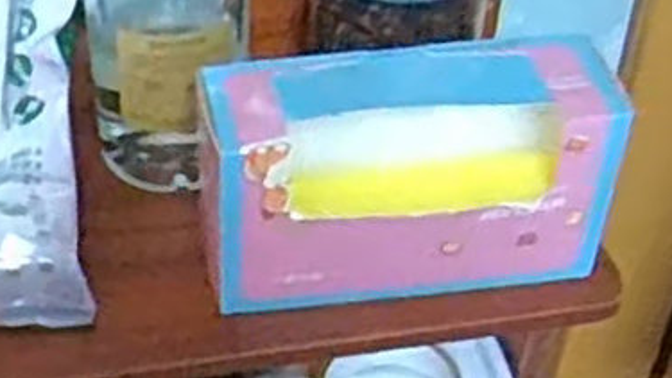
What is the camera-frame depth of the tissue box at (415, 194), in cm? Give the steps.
Edge pixels: (201, 192), (626, 150)
Physical span across the line of sight ≈ 21.1 cm
Span in the image = √((626 - 201)² + (192 - 150)²) = 427 px
Focal length ≈ 1230 px
Depth = focal length · physical span / span in the image = 1230 · 21.1 / 427 = 60.8 cm
